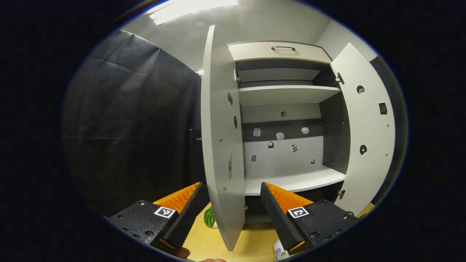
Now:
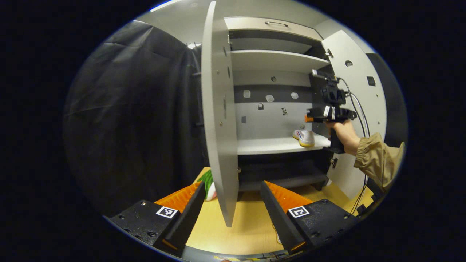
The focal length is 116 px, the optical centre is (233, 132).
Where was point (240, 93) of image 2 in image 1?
[250, 132]
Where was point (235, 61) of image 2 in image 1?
[243, 99]
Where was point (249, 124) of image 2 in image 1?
[259, 163]
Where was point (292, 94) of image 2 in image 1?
[302, 129]
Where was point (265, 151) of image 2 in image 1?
hidden
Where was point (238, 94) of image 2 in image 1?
[248, 132]
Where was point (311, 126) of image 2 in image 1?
[321, 160]
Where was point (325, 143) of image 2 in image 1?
[336, 177]
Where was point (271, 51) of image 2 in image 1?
[280, 87]
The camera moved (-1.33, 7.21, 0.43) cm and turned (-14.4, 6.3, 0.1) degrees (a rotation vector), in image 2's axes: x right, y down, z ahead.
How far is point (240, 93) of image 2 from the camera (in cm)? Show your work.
Match in image 1: (250, 132)
Lens distortion: too large to triangulate
Depth by eye: about 52.9 cm
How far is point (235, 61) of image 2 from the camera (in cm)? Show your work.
Match in image 1: (243, 99)
Lens distortion: too large to triangulate
Depth by eye: about 39.3 cm
